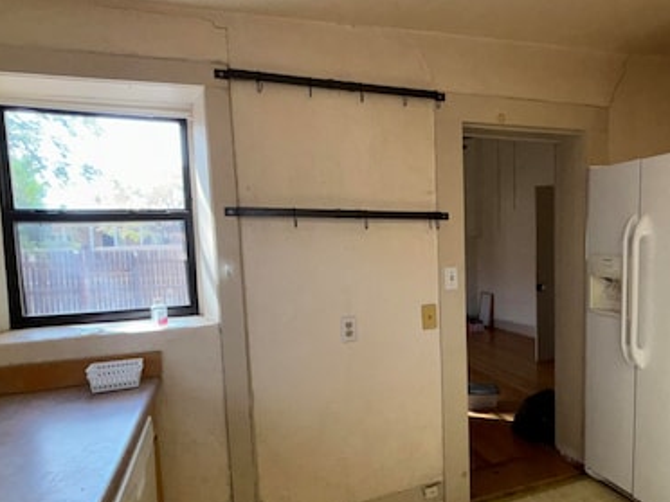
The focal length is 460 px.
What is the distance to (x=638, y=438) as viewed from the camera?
209 cm

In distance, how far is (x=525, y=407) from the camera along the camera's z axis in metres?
3.22

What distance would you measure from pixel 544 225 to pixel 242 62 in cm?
465

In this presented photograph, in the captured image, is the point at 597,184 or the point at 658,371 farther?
the point at 597,184

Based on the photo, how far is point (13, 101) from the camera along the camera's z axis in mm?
2432

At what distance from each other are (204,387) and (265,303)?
0.46m

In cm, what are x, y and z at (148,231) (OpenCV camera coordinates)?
(-87, -8, 252)

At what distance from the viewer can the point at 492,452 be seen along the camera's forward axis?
2.99m

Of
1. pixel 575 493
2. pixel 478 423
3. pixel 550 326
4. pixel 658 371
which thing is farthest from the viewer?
pixel 550 326

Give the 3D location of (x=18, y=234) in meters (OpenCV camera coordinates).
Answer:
(-1.37, -0.05, 2.44)

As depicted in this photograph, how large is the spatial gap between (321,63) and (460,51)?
728 mm

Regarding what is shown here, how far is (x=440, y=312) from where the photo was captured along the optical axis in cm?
240

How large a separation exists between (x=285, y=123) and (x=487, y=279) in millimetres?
5973

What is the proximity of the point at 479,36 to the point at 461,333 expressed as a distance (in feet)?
5.15

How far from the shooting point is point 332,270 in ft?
7.53

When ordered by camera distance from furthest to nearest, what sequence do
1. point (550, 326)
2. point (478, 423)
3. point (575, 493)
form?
point (550, 326), point (478, 423), point (575, 493)

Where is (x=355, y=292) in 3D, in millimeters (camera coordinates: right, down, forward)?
(126, 215, 2315)

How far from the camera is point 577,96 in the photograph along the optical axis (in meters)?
2.51

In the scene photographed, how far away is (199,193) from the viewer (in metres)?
2.40

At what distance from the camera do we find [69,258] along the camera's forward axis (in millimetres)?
2472

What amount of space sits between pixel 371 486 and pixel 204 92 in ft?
6.67

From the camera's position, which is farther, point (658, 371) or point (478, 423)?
point (478, 423)

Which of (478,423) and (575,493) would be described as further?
(478,423)
